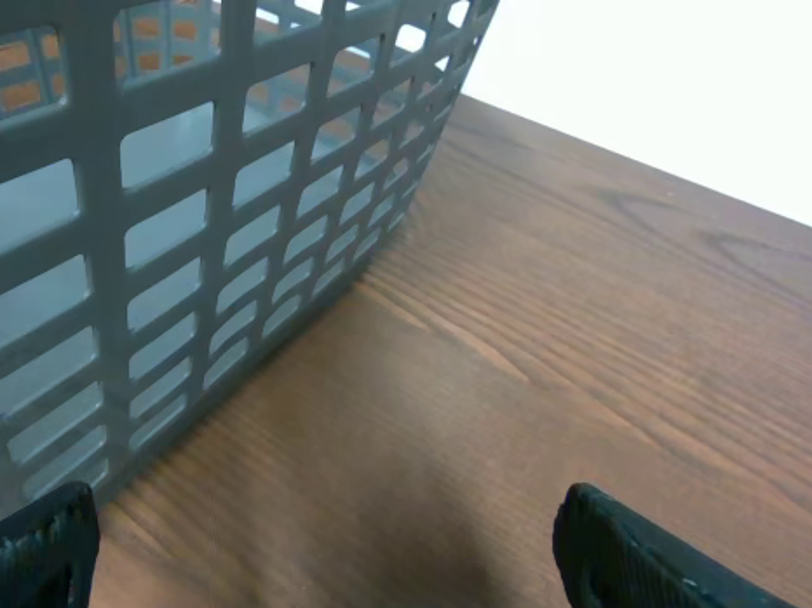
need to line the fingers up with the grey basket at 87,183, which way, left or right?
Left
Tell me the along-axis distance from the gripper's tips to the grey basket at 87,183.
About 36 millimetres
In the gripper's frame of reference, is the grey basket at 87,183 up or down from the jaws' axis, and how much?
Up 47 millimetres
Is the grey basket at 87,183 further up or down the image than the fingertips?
Up
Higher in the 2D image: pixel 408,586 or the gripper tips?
The gripper tips
